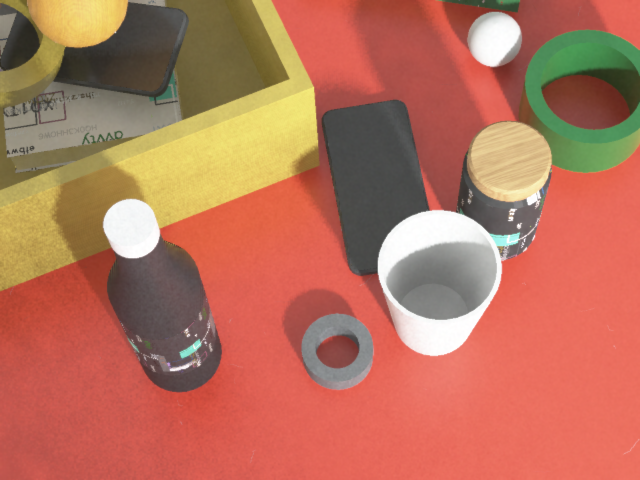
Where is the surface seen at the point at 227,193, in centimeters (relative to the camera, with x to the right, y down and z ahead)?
(-7.1, -3.6, 100.8)

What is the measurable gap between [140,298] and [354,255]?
0.224m

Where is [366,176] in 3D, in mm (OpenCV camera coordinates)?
(36, -49, 1016)

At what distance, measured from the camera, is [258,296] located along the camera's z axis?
3.239 feet

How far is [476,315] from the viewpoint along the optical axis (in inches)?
34.50

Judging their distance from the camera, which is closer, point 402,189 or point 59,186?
point 59,186

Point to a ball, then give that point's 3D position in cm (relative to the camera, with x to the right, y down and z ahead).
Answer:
(494, 39), at (13.6, -15.6, 102.5)

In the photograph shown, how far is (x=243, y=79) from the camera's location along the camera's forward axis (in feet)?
3.479

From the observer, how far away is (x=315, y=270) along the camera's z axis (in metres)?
0.994

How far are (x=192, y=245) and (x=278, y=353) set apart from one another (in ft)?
0.362

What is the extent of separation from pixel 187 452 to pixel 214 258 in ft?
0.495

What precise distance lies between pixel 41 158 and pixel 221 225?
5.91 inches

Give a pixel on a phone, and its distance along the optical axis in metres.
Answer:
(372, 176), 1.015 metres

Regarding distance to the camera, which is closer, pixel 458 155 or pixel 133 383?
pixel 133 383

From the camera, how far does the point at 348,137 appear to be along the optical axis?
3.379 ft

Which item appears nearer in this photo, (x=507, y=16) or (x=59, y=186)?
(x=59, y=186)

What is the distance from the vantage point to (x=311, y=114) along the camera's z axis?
95.3 centimetres

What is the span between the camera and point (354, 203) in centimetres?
100.7

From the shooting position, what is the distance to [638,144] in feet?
3.354
